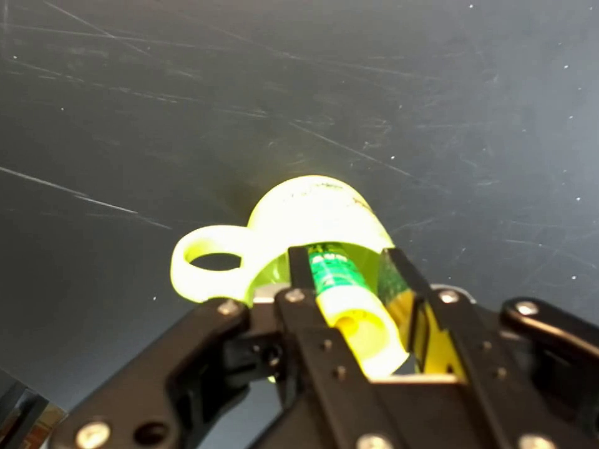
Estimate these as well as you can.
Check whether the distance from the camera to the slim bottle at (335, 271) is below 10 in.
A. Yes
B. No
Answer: A
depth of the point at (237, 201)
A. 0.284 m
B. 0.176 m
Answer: A
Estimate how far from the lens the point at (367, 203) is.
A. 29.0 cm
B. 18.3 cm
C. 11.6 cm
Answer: A
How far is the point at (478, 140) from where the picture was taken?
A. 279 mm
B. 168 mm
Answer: A
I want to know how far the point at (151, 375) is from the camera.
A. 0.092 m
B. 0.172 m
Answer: A
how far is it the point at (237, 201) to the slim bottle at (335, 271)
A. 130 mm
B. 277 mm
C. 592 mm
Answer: A
